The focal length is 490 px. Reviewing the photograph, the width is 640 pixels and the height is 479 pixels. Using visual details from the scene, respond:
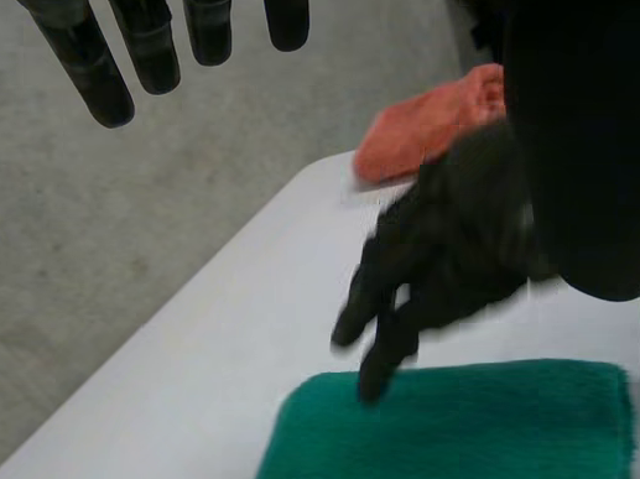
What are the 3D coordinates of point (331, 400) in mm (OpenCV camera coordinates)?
(8, 121, 369)

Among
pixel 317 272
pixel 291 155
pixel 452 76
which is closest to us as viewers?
pixel 317 272

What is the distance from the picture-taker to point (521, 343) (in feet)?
1.174

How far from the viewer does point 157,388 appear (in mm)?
542

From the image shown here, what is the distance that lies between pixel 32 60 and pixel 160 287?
36.9cm

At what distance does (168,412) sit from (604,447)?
1.260 feet

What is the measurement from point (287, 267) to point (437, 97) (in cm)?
31.1

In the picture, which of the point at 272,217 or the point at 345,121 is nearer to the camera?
the point at 272,217

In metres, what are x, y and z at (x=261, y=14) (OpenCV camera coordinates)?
(-0.117, -0.454, 0.960)

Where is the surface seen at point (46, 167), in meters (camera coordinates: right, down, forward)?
(-0.371, -0.097, 0.641)

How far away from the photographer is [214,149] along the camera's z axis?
33.67 inches

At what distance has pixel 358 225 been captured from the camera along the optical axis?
25.35 inches

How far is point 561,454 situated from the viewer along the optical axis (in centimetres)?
27.4

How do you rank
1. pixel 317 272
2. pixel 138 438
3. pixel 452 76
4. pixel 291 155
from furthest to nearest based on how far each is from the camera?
pixel 452 76
pixel 291 155
pixel 317 272
pixel 138 438

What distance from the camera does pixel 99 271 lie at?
26.99 inches

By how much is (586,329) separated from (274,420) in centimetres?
24.8

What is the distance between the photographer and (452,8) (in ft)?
5.357

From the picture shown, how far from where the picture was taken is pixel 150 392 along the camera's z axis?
542 mm

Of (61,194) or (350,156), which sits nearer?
(61,194)

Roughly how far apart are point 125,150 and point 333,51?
1.981ft

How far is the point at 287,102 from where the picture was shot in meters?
1.004

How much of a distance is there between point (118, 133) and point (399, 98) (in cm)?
83.6

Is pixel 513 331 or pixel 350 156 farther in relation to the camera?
pixel 350 156
